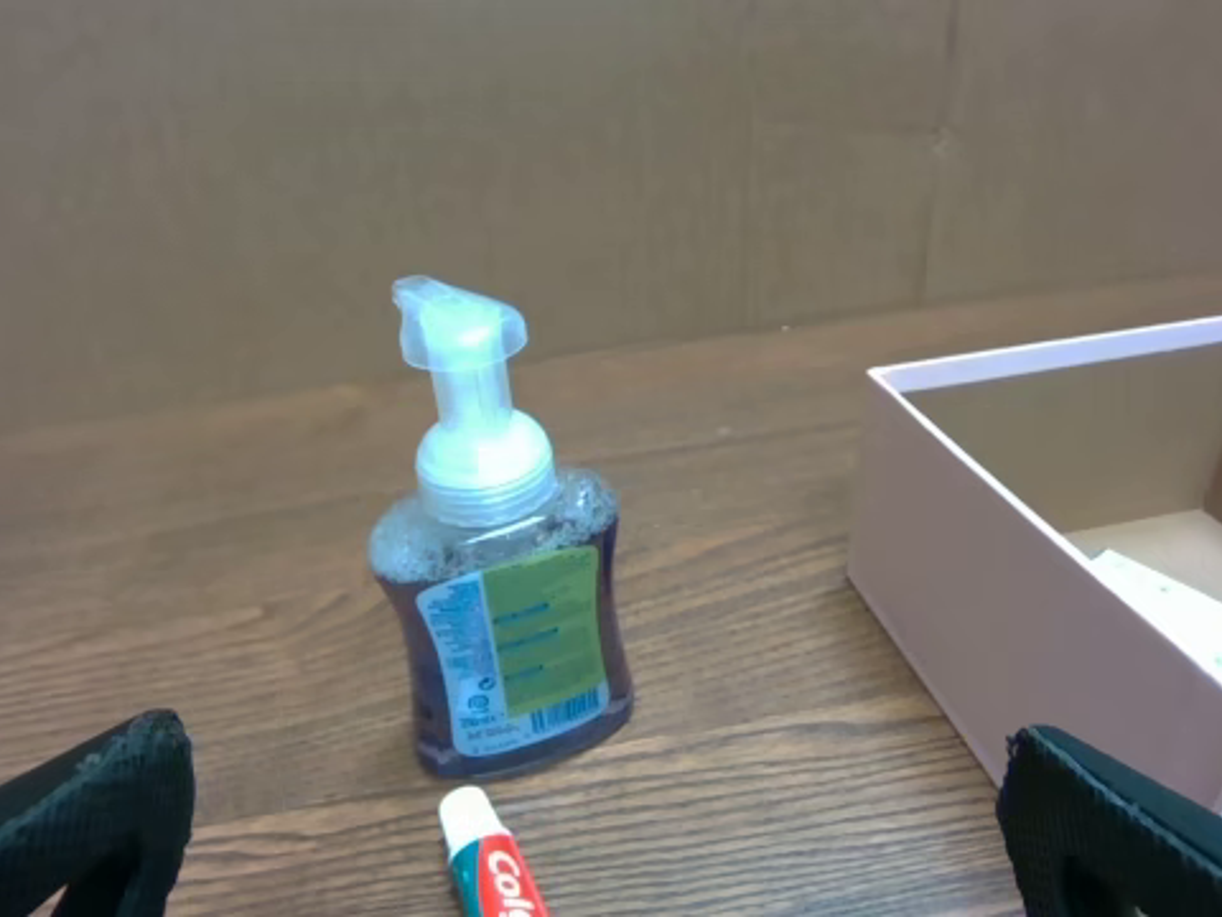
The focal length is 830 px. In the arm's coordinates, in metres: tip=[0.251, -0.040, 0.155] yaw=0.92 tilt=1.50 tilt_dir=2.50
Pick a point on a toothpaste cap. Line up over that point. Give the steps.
Toothpaste cap: pixel (467, 813)
Going straight down, the gripper lands: below the picture
Gap right in the picture ≈ -0.053 m
Gap up in the picture ≈ 0.107 m
Picture right, in the arm's axes = (cos(yaw), sin(yaw)) = (cos(0.92), sin(0.92)) = (0.606, 0.796)
Picture up, in the arm's axes = (-sin(yaw), cos(yaw)) = (-0.796, 0.606)
Move = gap right × picture right + gap up × picture up = -0.053 × (0.606, 0.796) + 0.107 × (-0.796, 0.606) = (-0.117, 0.023) m
Goal = tip + move = (0.251, -0.040) + (-0.117, 0.023) = (0.134, -0.017) m
Length of the move = √((-0.117)² + 0.023²) = 0.119 m
Lined up before moving (within 0.02 m)? 0.119 ≥ 0.02, so no
